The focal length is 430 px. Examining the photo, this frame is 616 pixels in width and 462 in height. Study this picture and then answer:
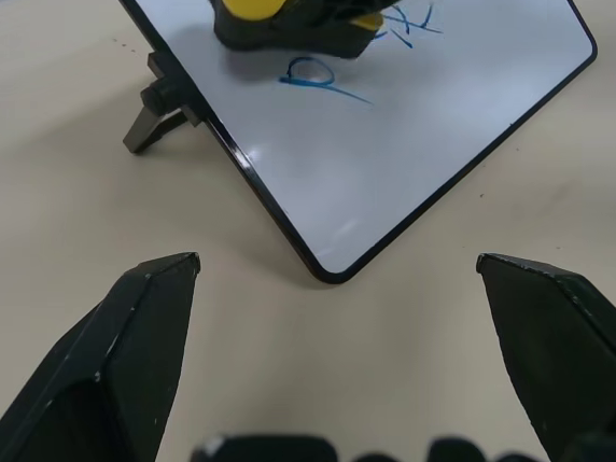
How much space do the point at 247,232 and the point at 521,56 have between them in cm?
20.6

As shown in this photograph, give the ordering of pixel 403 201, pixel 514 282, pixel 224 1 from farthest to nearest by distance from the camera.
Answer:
pixel 403 201
pixel 224 1
pixel 514 282

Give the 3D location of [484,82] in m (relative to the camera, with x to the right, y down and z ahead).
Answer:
(0.103, -0.087, 0.247)

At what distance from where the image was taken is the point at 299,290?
193mm

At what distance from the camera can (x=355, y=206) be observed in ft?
0.661

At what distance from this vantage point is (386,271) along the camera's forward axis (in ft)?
0.656

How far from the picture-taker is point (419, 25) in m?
0.234

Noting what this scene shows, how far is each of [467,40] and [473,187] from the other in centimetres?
9.0

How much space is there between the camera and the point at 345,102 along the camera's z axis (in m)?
0.208

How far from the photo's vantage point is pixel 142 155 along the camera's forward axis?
0.755ft

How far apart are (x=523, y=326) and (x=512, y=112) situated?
20.8cm

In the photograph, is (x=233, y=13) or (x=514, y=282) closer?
(x=514, y=282)

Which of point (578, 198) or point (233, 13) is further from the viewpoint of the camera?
point (578, 198)

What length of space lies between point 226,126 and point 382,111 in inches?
3.20

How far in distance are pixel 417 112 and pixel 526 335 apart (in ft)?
0.542

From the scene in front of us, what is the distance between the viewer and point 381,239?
0.204m

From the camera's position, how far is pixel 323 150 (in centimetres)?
20.0

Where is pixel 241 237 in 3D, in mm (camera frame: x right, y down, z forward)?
(-32, 3, 206)

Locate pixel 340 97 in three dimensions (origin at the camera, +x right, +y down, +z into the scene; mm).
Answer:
(16, -66, 208)

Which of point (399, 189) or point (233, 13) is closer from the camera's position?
point (233, 13)

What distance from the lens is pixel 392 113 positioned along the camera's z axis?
218mm

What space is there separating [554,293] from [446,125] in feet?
0.570

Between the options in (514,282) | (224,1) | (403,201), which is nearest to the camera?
(514,282)
